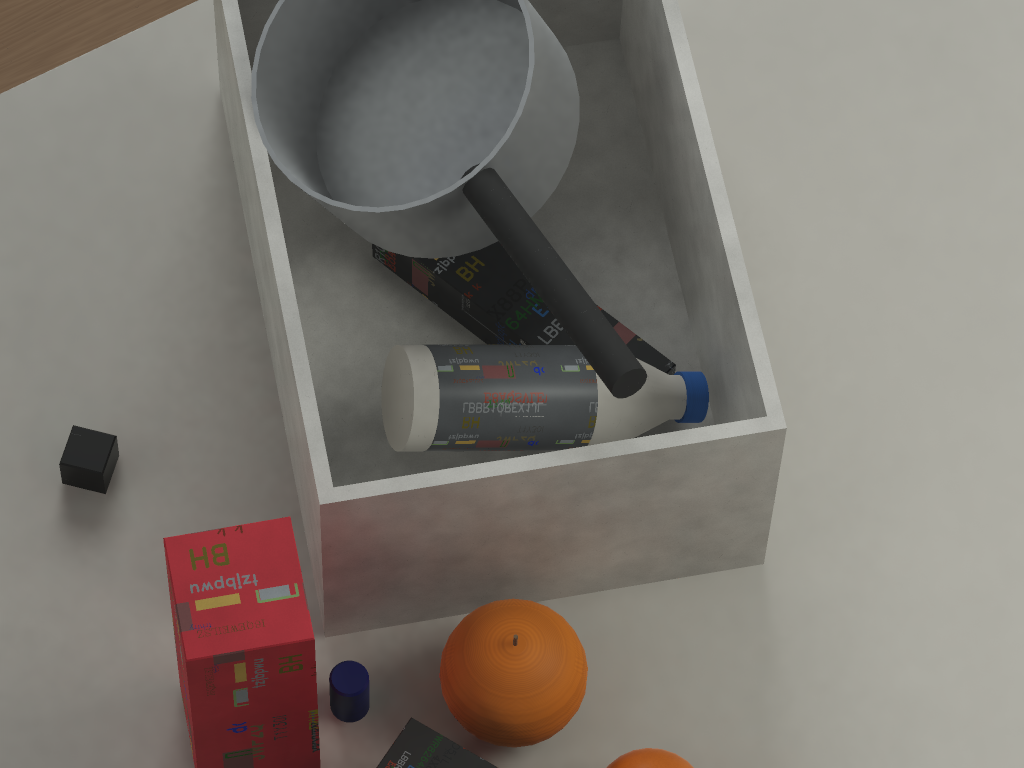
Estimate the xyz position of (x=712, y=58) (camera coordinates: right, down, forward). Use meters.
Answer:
(0.125, -0.203, 2.634)

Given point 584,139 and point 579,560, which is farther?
point 584,139

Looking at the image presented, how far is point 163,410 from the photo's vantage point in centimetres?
250.7

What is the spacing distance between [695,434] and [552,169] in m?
0.201

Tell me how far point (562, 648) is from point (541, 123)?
0.972 ft

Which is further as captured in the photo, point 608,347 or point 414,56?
point 414,56

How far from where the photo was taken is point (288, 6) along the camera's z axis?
2425mm

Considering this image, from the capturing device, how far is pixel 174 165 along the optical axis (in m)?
2.589

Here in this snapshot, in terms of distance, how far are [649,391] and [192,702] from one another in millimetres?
341

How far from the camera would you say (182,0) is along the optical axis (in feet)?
12.248

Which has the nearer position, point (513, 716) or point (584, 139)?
point (513, 716)

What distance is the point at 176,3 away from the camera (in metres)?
3.732

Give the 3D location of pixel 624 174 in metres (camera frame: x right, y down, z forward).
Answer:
(0.069, -0.128, 2.589)

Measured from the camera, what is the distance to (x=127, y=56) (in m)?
2.625

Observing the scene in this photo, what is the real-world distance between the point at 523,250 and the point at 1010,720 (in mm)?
401

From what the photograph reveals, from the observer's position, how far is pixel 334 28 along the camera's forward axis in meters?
2.476

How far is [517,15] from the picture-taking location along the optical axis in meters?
2.473
